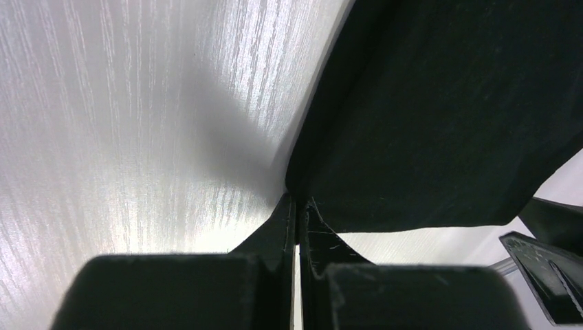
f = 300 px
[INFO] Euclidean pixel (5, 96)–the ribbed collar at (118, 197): Not visible.
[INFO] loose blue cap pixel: No loose blue cap in this image.
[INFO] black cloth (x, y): (440, 102)
